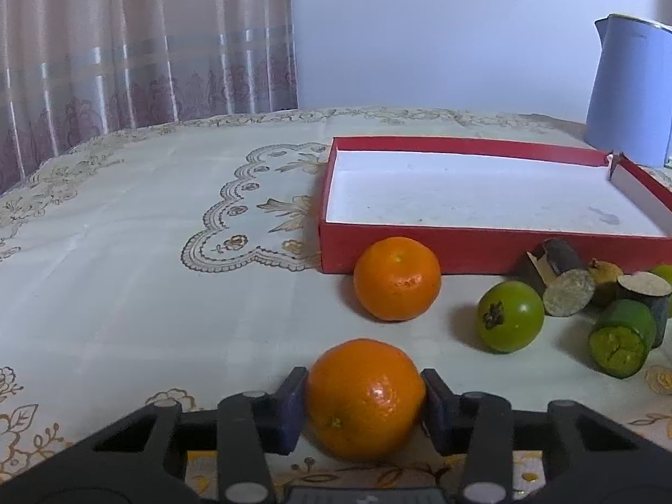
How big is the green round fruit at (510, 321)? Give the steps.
Actual size ≈ 3.4 cm
Edges: (505, 281), (515, 351)
Size in the image = √((515 - 505)² + (351 - 281)²) = 71 px
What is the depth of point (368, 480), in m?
0.13
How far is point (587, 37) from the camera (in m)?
0.88
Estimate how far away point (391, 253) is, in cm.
20.3
